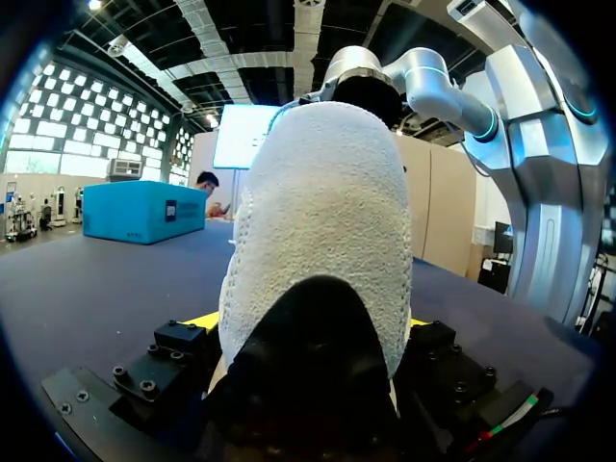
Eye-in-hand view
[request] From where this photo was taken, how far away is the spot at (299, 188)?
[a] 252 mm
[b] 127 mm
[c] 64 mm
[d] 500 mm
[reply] c
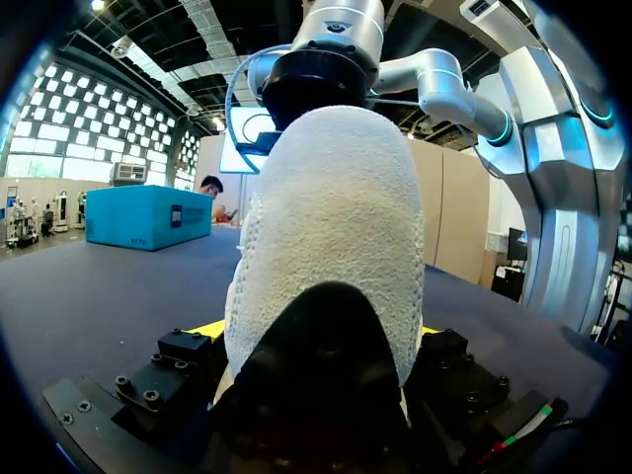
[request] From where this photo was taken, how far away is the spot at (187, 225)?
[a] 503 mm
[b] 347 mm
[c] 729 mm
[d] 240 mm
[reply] a
